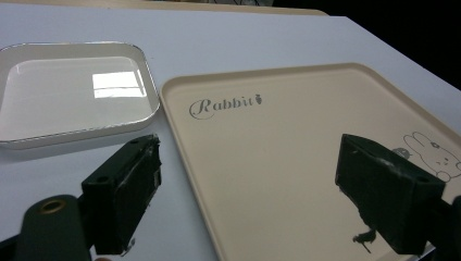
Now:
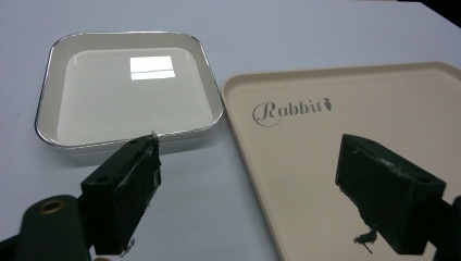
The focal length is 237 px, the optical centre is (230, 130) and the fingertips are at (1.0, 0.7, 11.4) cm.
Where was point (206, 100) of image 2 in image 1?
[146, 99]
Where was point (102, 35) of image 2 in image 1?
[45, 46]
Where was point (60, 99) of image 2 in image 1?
[0, 103]
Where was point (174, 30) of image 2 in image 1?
[117, 41]
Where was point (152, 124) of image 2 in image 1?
[94, 121]
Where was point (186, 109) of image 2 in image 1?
[127, 107]
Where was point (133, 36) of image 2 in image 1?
[77, 46]
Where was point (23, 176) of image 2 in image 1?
out of view
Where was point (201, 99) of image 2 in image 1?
[142, 99]
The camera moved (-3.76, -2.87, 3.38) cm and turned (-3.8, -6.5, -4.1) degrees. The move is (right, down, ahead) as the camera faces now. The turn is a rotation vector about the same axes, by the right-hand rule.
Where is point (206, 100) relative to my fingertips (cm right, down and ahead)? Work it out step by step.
Match in image 1: (146, 99)
Lens distortion: small
With the camera's turn undone = (146, 99) rotated by (3.8, 6.5, 4.1) degrees = (177, 79)
Disparity in x = 177 − 206 = -29 px
Pixels from centre = 177 − 230 = -53 px
Depth = (focal length × move right − pixels from centre × move ahead) / disparity = (237 × (-3.76) − (-53) × 3.38) / (-29) = (-891.12 − (-179.14)) / (-29) = -711.98 / (-29) = 24.6 cm
Right of the camera = (x − centre x) × depth / focal length = (206 − 230) × 24.6 / 237 = -2.5 cm
Down from the camera = (y − centre y) × depth / focal length = (100 − 130) × 24.6 / 237 = -3.1 cm
From the fingertips = (right, down, depth) − fingertips = (-2.5, -3.1, 24.6) − (1.0, 0.7, 11.4) = (-3.5, -3.8, 13.2) cm
Between the fingers? no
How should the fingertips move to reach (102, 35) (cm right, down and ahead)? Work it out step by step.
Match in image 1: (45, 46)
Lens distortion: small
With the camera's turn undone = (45, 46) rotated by (3.8, 6.5, 4.1) degrees = (87, 23)
Disparity in x = 87 − 102 = -15 px
Pixels from centre = 87 − 230 = -143 px
Depth = (focal length × move right − pixels from centre × move ahead) / disparity = (237 × (-3.76) − (-143) × 3.38) / (-15) = (-891.12 − (-483.34)) / (-15) = -407.78 / (-15) = 27.2 cm
Right of the camera ≈ -14.8 cm
Down from the camera ≈ -11.1 cm
From the fingertips = (right, down, depth) − fingertips = (-14.8, -11.1, 27.2) − (1.0, 0.7, 11.4) = (-15.8, -11.8, 15.8) cm
Between the fingers? no
